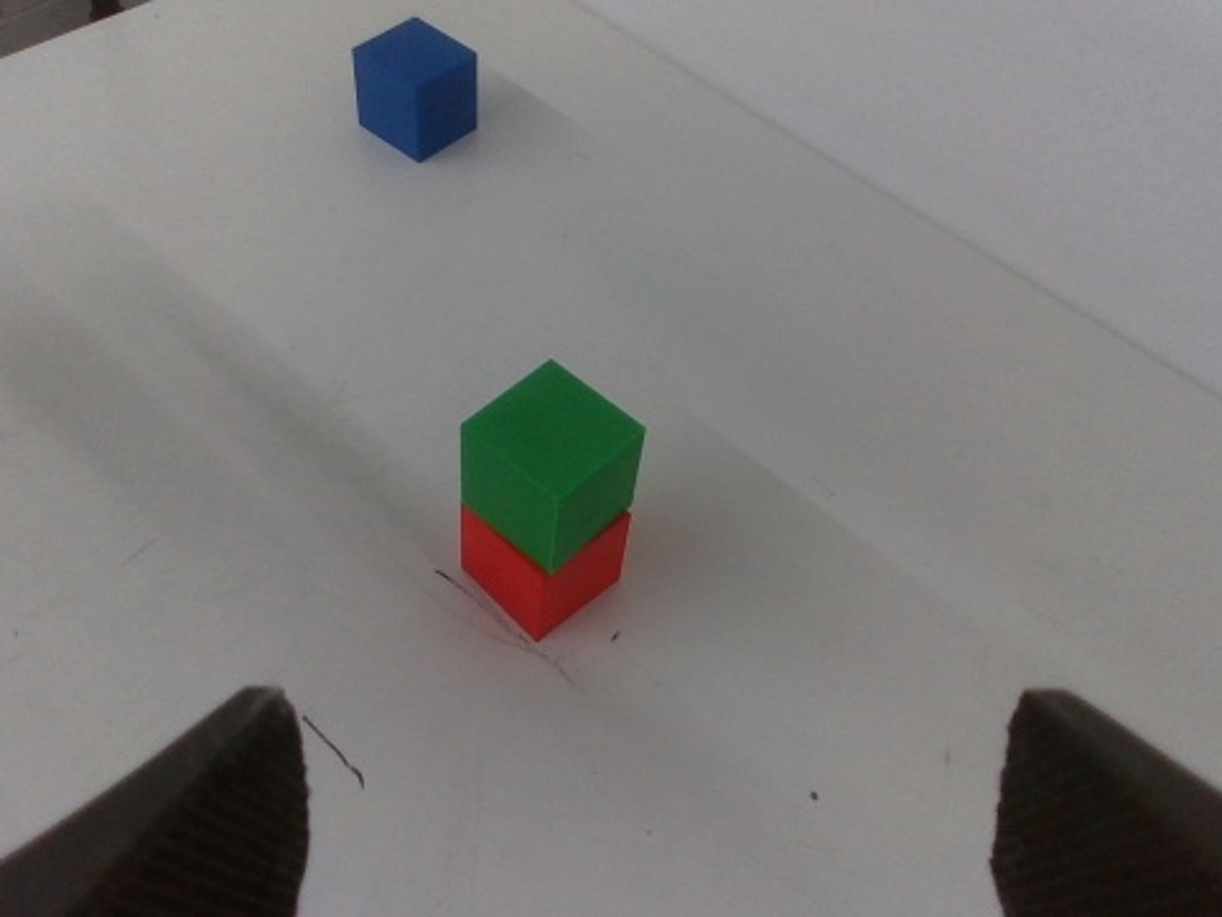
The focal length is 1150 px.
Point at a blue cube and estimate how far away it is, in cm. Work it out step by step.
Pixel: (413, 62)
Endpoints: (358, 95), (475, 83)
Size in the image = √((475 - 358)² + (95 - 83)²) = 118 px
Physical size ≈ 6.7 cm
Depth = focal length × physical size / size in the image = 1150 × 6.7 / 118 = 65.3 cm
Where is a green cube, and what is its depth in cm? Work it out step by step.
Pixel: (551, 441)
Endpoints: (483, 408), (615, 516)
Size in the image = √((615 - 483)² + (516 - 408)²) = 171 px
Physical size ≈ 6.7 cm
Depth = focal length × physical size / size in the image = 1150 × 6.7 / 171 = 45.1 cm
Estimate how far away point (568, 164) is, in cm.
69.2
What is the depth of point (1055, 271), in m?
0.652
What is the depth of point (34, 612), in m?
0.475
